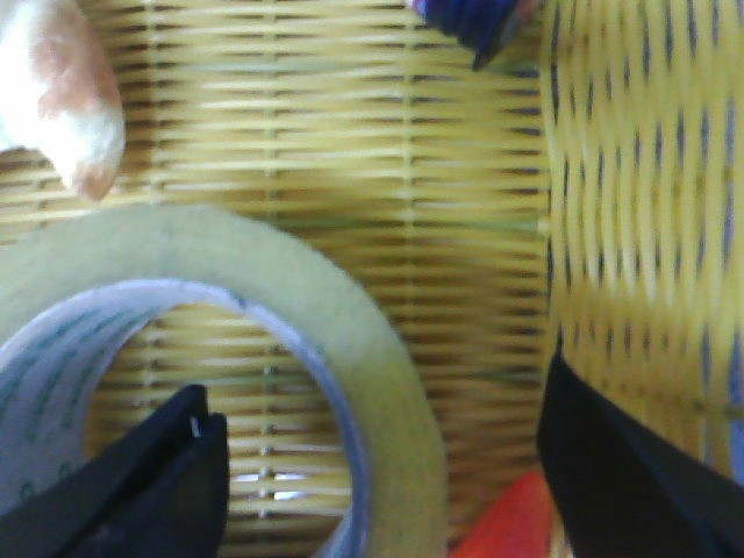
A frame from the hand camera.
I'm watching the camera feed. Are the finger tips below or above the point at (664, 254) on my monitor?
Below
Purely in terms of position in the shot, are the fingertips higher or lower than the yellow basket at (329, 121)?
Lower
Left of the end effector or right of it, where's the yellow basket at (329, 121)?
Left
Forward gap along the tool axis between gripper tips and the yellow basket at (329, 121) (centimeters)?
7.1 cm
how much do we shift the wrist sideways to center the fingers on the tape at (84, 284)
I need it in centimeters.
Left 5.8 cm
